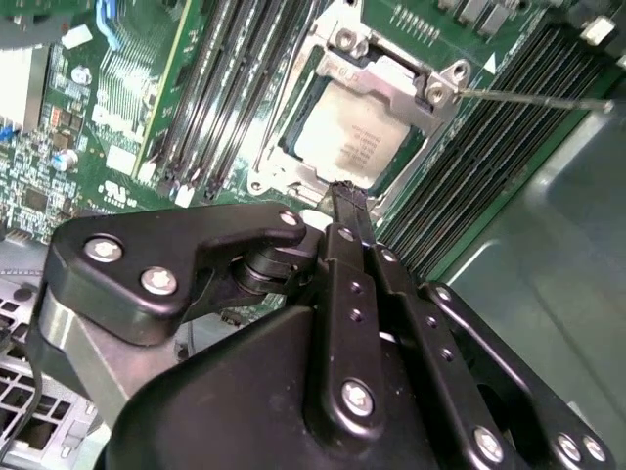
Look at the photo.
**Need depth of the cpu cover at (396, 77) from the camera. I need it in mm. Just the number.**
159

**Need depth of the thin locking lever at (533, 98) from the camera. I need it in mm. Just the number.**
128

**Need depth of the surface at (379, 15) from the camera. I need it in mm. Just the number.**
158

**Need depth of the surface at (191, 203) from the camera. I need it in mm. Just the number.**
189

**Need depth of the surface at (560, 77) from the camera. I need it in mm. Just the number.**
167

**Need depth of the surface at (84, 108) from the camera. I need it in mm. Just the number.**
182

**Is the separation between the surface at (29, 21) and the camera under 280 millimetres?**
yep

